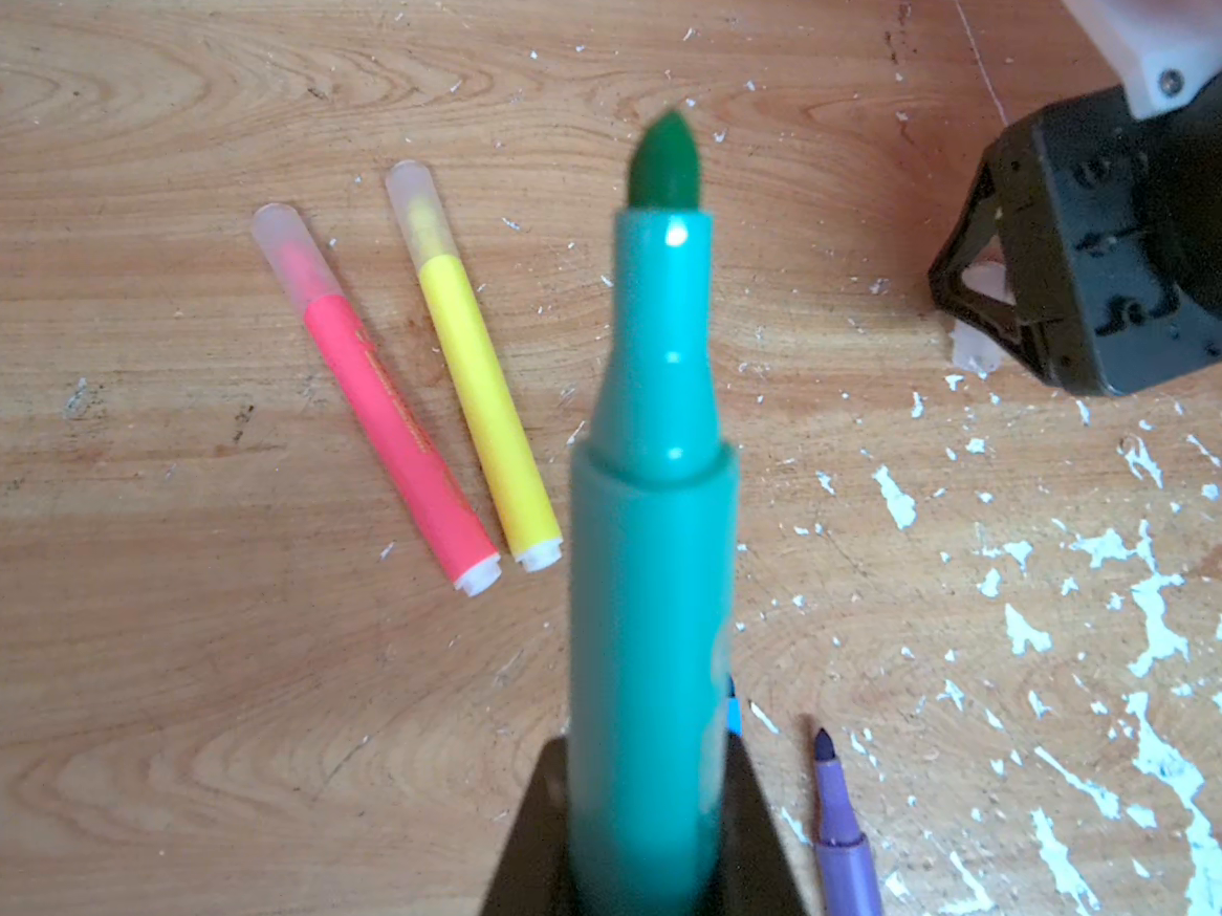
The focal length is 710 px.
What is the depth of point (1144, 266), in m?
0.167
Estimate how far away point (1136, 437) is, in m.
0.259
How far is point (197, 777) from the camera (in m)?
0.191
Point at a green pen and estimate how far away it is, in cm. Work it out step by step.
Pixel: (655, 463)
Opposite edges: (572, 566), (732, 568)
Size in pixels = sqrt((732 - 572)^2 + (568 - 566)^2) = 160 px
Real size: about 1.4 cm
Depth = focal length * real size / size in pixels = 710 * 1.4 / 160 = 6.2 cm
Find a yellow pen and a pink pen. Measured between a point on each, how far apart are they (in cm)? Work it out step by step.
Yellow pen: at (529, 524), depth: about 21.1 cm
Pink pen: at (404, 445), depth: about 21.3 cm
Offset in the image plane: about 4.4 cm
Depth offset = 21.3 - 21.1 = 0.2 cm
Distance = sqrt(offset in the image plane^2 + depth offset^2) = sqrt(4.4^2 + 0.2^2) = 4.4 cm
